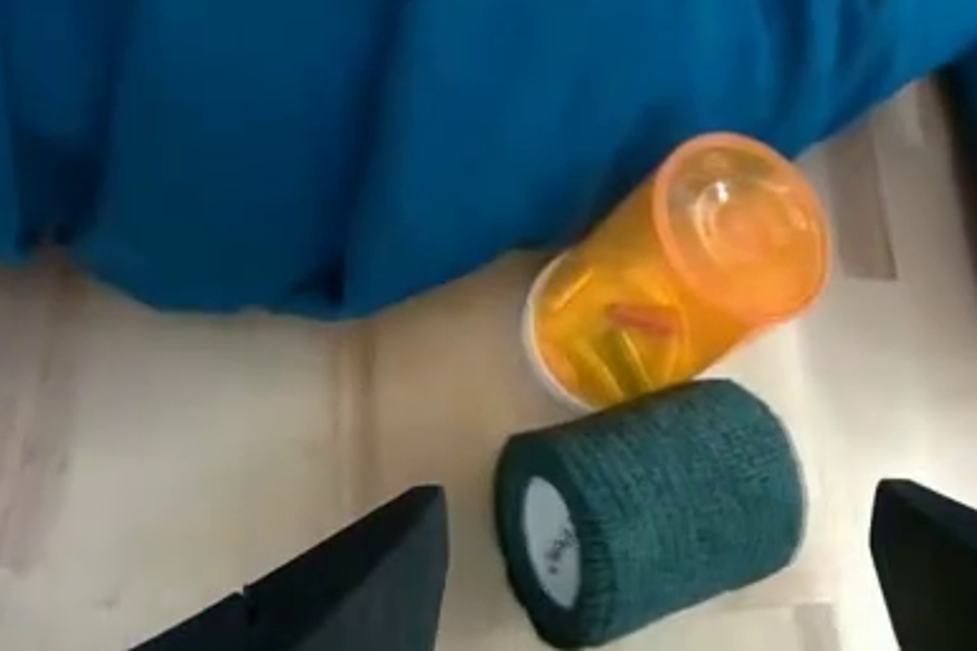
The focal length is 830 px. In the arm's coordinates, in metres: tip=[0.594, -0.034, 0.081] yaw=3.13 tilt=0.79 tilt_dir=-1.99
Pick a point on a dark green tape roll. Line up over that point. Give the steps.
Dark green tape roll: at (646, 543)
Where the gripper would land: (566, 580)
Error right in the image ≈ 0.012 m
Error up in the image ≈ 0.006 m
Image right, in the arm's axes = (cos(yaw), sin(yaw)) = (cos(3.13), sin(3.13)) = (-1.000, 0.012)
Image up, in the arm's axes = (-sin(yaw), cos(yaw)) = (-0.012, -1.000)
Move = error right · image right + error up · image up = 0.012 · (-1.000, 0.012) + 0.006 · (-0.012, -1.000) = (-0.012, -0.006) m
Target = tip + move = (0.594, -0.034) + (-0.012, -0.006) = (0.582, -0.040) m
Length of the move = √((-0.012)² + (-0.006)²) = 0.013 m
Lined up before the move (within 0.02 m)? 0.013 < 0.02, so yes
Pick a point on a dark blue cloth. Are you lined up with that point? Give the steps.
Dark blue cloth: at (380, 89)
Where the gripper would land: (566, 580)
Error right in the image ≈ -0.044 m
Error up in the image ≈ 0.067 m
Image right, in the arm's axes = (cos(yaw), sin(yaw)) = (cos(3.13), sin(3.13)) = (-1.000, 0.012)
Image up, in the arm's axes = (-sin(yaw), cos(yaw)) = (-0.012, -1.000)
Move = error right · image right + error up · image up = -0.044 · (-1.000, 0.012) + 0.067 · (-0.012, -1.000) = (0.043, -0.068) m
Target = tip + move = (0.594, -0.034) + (0.043, -0.068) = (0.637, -0.102) m
Length of the move = √(0.043² + (-0.068)²) = 0.080 m
Lined up (within 0.02 m)? 0.080 ≥ 0.02, so no
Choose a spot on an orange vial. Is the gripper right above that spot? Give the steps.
Orange vial: at (684, 264)
Where the gripper would land: (566, 580)
Error right in the image ≈ 0.011 m
Error up in the image ≈ 0.052 m
Image right, in the arm's axes = (cos(yaw), sin(yaw)) = (cos(3.13), sin(3.13)) = (-1.000, 0.012)
Image up, in the arm's axes = (-sin(yaw), cos(yaw)) = (-0.012, -1.000)
Move = error right · image right + error up · image up = 0.011 · (-1.000, 0.012) + 0.052 · (-0.012, -1.000) = (-0.012, -0.052) m
Target = tip + move = (0.594, -0.034) + (-0.012, -0.052) = (0.582, -0.086) m
Length of the move = √((-0.012)² + (-0.052)²) = 0.053 m
Lined up (within 0.02 m)? 0.053 ≥ 0.02, so no
